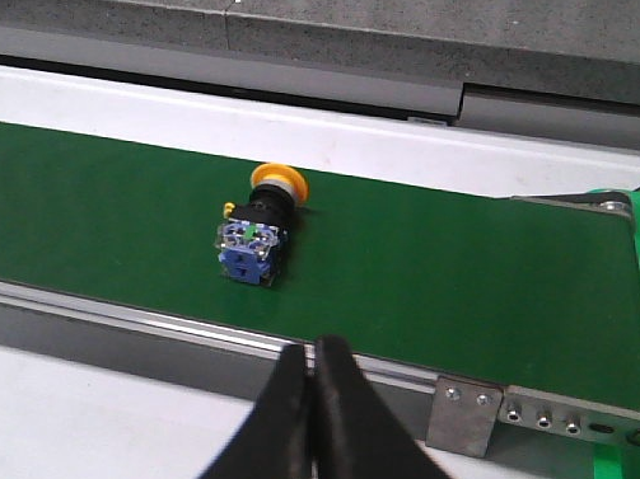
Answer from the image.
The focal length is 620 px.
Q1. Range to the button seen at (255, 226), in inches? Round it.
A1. 14 inches

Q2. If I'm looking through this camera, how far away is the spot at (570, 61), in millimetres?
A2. 518 millimetres

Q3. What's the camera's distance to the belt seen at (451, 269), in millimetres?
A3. 378 millimetres

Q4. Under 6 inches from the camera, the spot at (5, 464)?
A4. no

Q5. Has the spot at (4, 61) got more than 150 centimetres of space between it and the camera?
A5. no

